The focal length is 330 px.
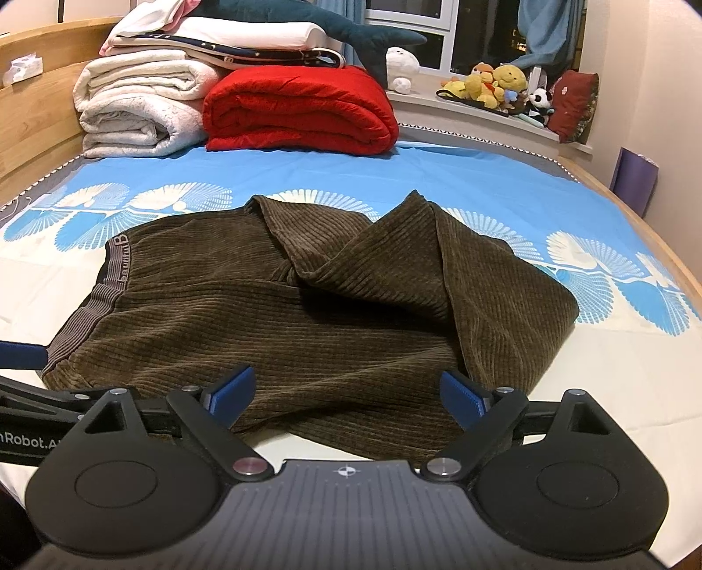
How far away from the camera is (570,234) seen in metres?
0.614

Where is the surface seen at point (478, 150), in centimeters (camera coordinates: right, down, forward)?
(42.4, -48.4, 95.7)

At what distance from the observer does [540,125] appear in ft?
3.699

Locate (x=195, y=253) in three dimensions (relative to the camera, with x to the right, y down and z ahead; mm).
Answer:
(-224, -62, 438)

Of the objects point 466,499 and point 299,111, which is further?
point 299,111

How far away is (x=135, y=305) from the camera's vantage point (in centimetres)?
34.0

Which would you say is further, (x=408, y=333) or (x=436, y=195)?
(x=436, y=195)

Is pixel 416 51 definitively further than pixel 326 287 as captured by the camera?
Yes

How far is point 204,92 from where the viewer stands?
767mm

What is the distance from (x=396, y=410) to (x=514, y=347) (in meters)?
0.139

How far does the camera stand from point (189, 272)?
0.396 m

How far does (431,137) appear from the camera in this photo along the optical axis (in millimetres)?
1079

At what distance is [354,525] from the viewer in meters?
0.043

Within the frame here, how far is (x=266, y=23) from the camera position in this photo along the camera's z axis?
2.408ft

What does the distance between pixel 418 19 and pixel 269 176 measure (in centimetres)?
168.4

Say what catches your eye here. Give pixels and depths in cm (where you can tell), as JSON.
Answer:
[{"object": "red folded quilt", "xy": [302, 110], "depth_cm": 74.9}, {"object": "wooden bed rail", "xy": [655, 240]}]

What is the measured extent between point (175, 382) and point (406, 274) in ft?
0.847

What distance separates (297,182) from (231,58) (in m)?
0.519
